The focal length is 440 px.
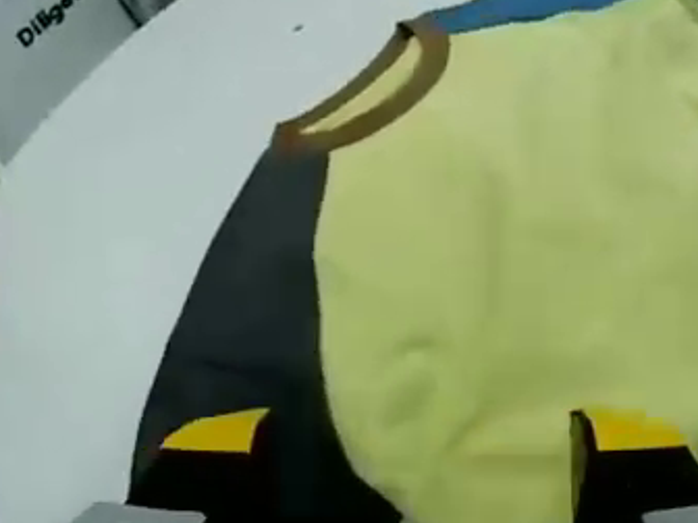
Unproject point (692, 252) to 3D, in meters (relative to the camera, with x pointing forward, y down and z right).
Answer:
(0.132, 0.000, 0.130)

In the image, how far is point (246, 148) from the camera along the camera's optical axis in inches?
11.42

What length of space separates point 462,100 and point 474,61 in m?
0.039

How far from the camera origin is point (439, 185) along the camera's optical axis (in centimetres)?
20.0

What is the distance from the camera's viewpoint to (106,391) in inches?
8.83

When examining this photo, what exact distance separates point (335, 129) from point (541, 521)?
0.225m

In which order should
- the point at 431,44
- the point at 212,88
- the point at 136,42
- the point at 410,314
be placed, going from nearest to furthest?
the point at 410,314
the point at 431,44
the point at 212,88
the point at 136,42

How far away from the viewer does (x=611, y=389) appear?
0.125m

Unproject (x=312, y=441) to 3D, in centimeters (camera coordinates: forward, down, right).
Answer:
(16.2, 7.0, -1.6)

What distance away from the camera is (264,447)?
0.103 metres

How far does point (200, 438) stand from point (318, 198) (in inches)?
5.93

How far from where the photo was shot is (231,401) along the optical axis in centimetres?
18.5

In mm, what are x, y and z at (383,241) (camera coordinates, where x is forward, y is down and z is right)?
(197, -9, 15)

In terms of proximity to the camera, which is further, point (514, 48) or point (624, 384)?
point (514, 48)

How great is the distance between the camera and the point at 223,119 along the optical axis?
0.328 meters

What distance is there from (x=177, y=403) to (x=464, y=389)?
0.135 m

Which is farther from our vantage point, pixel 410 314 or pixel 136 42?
pixel 136 42

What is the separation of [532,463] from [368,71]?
253 mm

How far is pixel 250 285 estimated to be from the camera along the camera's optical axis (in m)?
0.215

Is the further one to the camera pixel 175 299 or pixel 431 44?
pixel 431 44

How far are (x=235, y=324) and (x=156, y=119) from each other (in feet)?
0.937

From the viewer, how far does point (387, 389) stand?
16.1 cm

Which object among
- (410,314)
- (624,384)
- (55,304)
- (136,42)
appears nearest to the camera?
(624,384)
